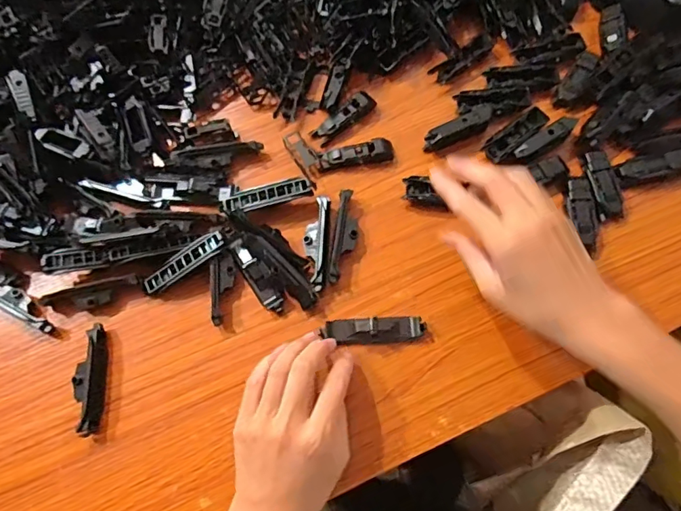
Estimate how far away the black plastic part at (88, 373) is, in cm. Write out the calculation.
Edges: (94, 324), (85, 436)
Actual size ~ 8.5 cm
Apparent size = sqrt((94 - 85)**2 + (436 - 324)**2) = 112 px
Focal length ~ 500 px
Distance from the camera = focal length * actual size / apparent size = 500 * 8.5 / 112 = 37.9 cm
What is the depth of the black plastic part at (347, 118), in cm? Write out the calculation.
Edges: (314, 139), (369, 94)
Actual size ~ 6.4 cm
Apparent size = sqrt((369 - 314)**2 + (139 - 94)**2) = 71 px
Distance from the camera = focal length * actual size / apparent size = 500 * 6.4 / 71 = 45.1 cm
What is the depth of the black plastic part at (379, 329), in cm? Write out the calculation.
Edges: (319, 331), (426, 329)
Actual size ~ 8.2 cm
Apparent size = sqrt((426 - 319)**2 + (331 - 329)**2) = 107 px
Distance from the camera = focal length * actual size / apparent size = 500 * 8.2 / 107 = 38.3 cm
